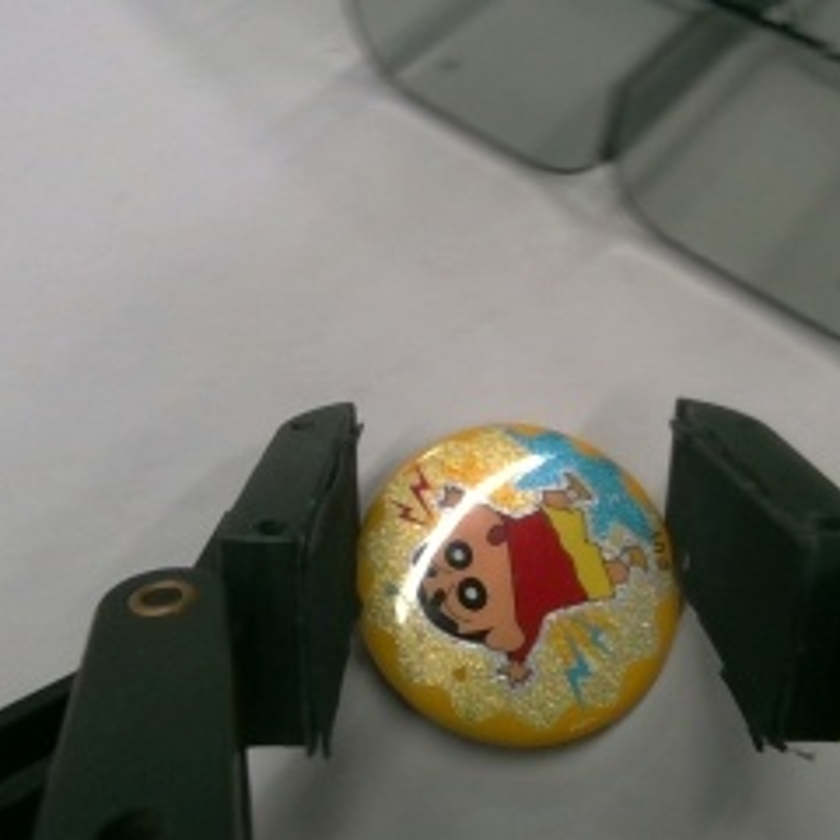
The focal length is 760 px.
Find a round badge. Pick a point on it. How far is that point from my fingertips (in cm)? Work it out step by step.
Where the fingertips would meet: pixel (503, 470), depth ≈ 11.4 cm
Round badge: pixel (516, 586), depth ≈ 8.7 cm
Ahead = object depth - fingertip depth = 8.7 - 11.4 = -2.7 cm
Right of the fingertips ≈ -0.1 cm
Down from the fingertips ≈ 1.1 cm
Straight-line distance = √(ahead² + right² + down²) = √((-2.7)² + (-0.1)² + 1.1²) = 2.9 cm
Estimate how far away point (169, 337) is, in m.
0.128
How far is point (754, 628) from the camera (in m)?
0.074
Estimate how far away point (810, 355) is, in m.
0.123
